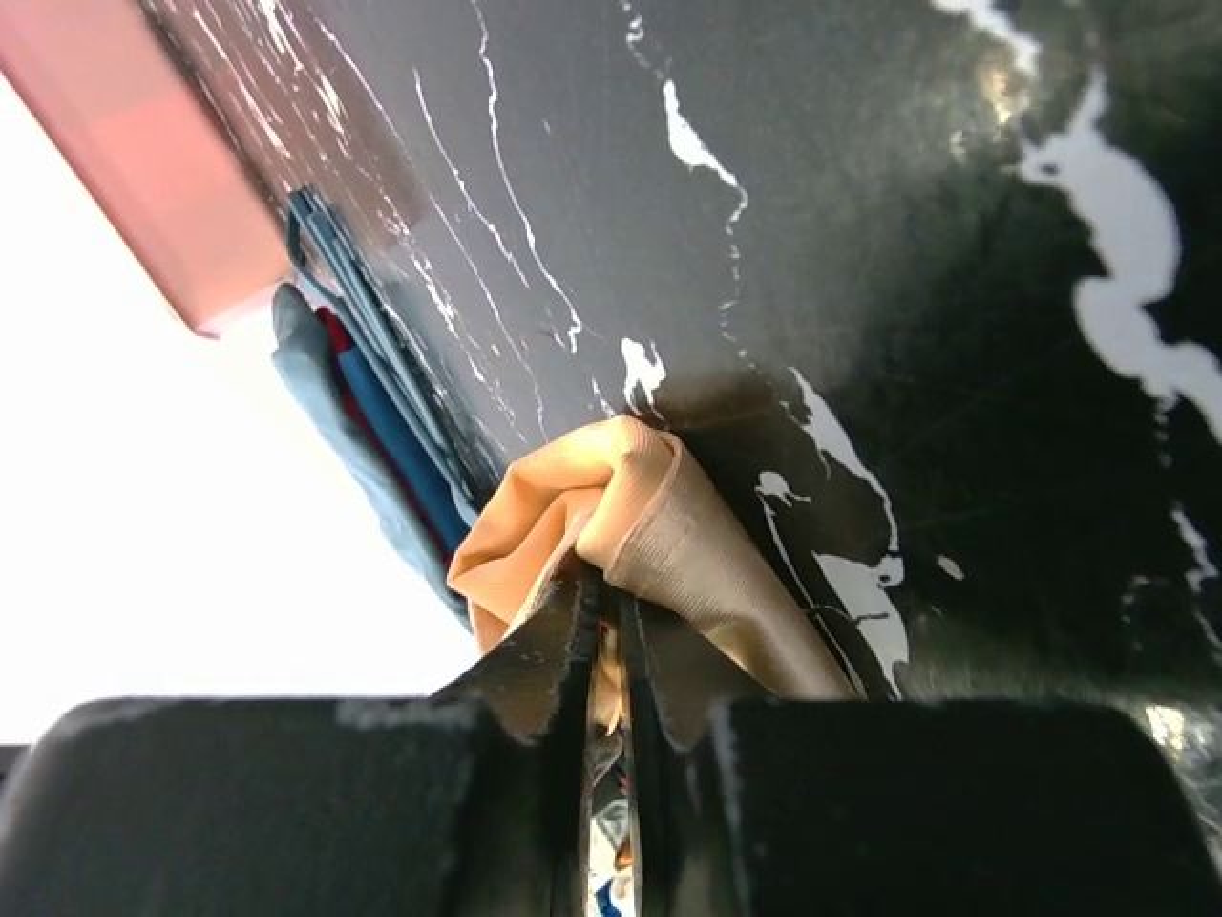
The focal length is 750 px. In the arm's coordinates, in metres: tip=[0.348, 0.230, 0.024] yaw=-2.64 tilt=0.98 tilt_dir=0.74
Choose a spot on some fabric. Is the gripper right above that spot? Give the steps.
Fabric: at (617, 495)
Spot straight below the gripper: (665, 527)
Error right in the image ≈ 0.005 m (as if seen from straight overhead; perspective puts the point's pixel left of the landing spot)
Error up in the image ≈ 0.041 m
Image right, in the arm's axes = (cos(yaw), sin(yaw)) = (cos(-2.64), sin(-2.64)) = (-0.877, -0.481)
Image up, in the arm's axes = (-sin(yaw), cos(yaw)) = (0.481, -0.877)
Move = error right * image right + error up * image up = 0.005 * (-0.877, -0.481) + 0.041 * (0.481, -0.877) = (0.015, -0.038) m
Goal = tip + move = (0.348, 0.230) + (0.015, -0.038) = (0.363, 0.192) m
Distance to move = sqrt(0.015^2 + (-0.038)^2) = 0.041 m
Lined up (within 0.02 m)? 0.041 >= 0.02, so no
